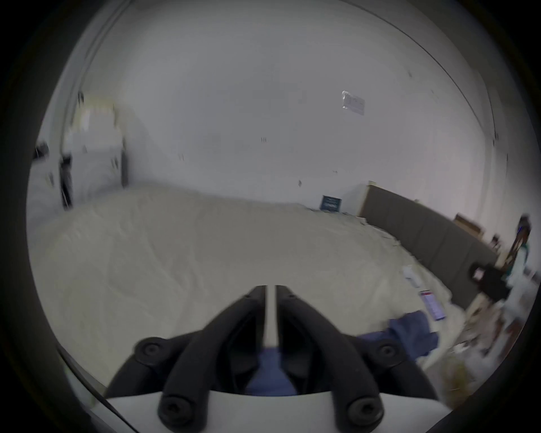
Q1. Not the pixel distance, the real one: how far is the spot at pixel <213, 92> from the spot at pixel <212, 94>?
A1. Around 0.018 m

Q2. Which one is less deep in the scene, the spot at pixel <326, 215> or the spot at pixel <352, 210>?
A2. The spot at pixel <326, 215>

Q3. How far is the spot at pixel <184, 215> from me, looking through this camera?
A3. Around 0.687 m

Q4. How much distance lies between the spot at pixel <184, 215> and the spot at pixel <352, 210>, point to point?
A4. Around 1.301 m

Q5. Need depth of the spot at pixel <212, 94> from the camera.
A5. Around 0.936 m

